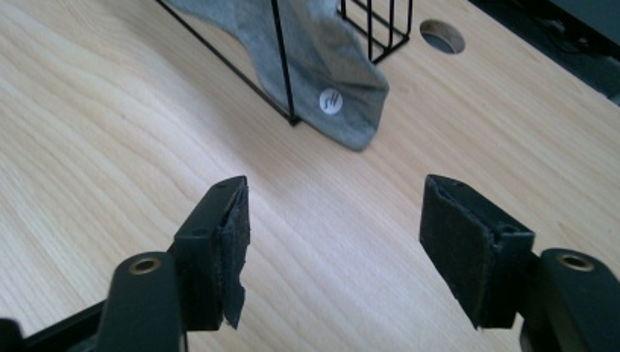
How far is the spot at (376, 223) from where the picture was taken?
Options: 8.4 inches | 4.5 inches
8.4 inches
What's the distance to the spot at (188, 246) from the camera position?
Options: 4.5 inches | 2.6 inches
2.6 inches
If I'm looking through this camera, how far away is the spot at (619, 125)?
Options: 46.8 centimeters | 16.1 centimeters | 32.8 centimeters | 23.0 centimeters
32.8 centimeters
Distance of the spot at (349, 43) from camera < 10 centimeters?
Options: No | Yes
No
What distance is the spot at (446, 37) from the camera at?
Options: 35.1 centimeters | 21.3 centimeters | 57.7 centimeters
35.1 centimeters
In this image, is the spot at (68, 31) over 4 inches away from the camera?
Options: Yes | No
Yes
